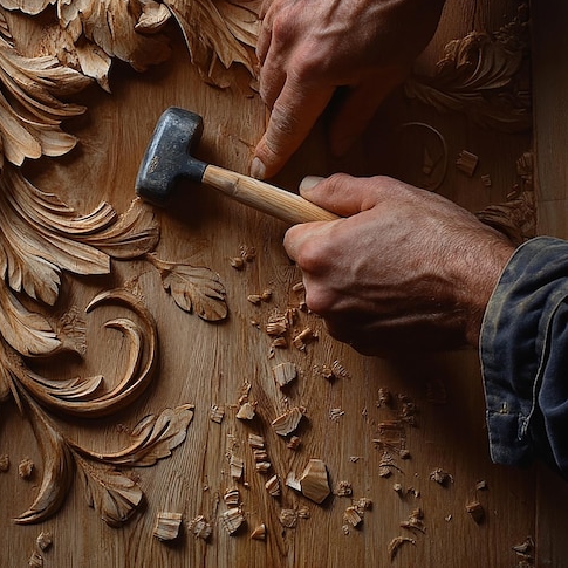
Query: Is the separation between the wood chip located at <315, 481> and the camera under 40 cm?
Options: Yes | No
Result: No
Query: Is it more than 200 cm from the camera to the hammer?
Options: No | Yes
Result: No
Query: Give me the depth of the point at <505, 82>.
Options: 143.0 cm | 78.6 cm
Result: 78.6 cm
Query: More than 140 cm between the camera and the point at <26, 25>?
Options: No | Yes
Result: No
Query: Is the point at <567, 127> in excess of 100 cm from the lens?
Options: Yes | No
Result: No
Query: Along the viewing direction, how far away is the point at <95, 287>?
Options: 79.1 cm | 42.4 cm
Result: 79.1 cm
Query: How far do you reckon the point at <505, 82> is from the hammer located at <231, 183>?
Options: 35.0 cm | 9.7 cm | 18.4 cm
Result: 18.4 cm
